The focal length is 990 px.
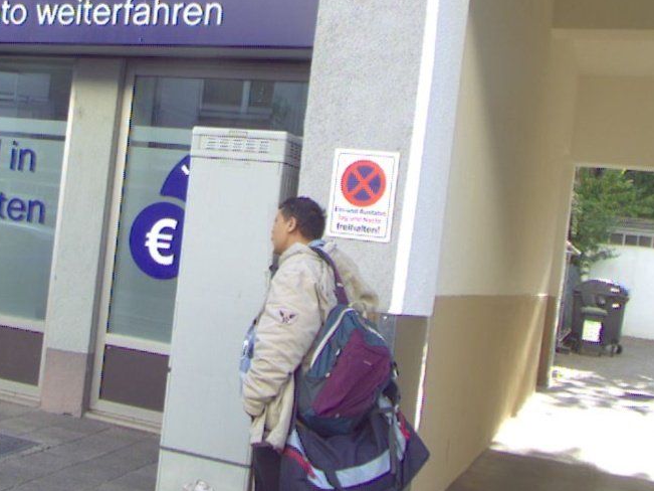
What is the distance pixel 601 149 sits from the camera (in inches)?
574

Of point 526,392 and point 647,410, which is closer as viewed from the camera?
point 526,392

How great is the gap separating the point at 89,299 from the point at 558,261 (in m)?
9.35

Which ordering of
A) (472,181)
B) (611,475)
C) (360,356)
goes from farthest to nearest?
(611,475) → (472,181) → (360,356)

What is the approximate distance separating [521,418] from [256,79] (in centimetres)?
566

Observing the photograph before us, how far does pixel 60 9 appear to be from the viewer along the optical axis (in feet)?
20.7

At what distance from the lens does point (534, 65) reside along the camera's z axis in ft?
28.9

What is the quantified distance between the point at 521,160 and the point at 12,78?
4.43m

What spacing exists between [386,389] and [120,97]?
371 centimetres

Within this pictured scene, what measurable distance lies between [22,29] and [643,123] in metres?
10.1

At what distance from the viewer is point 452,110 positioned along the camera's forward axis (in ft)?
16.3

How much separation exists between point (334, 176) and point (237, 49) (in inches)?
62.5

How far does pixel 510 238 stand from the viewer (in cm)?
855

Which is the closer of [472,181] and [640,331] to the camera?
[472,181]

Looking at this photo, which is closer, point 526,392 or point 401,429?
point 401,429

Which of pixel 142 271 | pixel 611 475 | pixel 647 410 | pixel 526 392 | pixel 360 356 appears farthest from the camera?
pixel 647 410

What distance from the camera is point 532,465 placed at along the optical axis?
8073 millimetres

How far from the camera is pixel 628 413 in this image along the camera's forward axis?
12902mm

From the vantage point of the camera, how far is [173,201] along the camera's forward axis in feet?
21.8

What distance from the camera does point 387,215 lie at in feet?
15.6

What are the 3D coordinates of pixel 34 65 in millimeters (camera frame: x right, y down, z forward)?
(-2357, -1406, 7768)

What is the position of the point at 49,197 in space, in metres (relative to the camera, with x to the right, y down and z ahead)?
(-1.99, -0.34, 6.93)

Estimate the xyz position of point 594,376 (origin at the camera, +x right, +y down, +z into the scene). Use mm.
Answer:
(4242, 2077, 17729)
